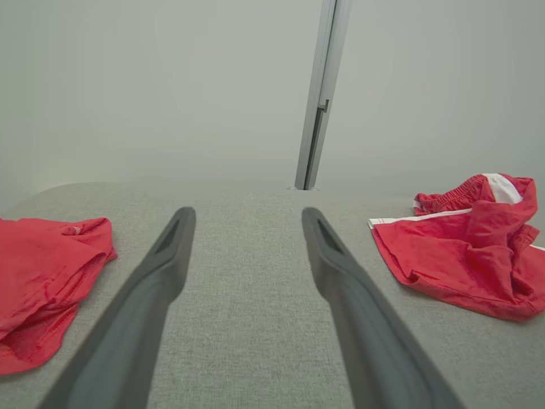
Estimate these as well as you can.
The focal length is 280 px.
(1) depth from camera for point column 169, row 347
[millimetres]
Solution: Its depth is about 221 millimetres.
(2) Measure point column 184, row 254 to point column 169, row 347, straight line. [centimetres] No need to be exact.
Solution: I get 18 centimetres.
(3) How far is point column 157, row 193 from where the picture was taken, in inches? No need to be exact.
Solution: It's 18 inches away.
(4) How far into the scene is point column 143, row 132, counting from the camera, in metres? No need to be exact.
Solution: Its depth is about 0.74 metres.
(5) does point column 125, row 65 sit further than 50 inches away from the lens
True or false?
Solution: false
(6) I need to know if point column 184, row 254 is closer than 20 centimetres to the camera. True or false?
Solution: true
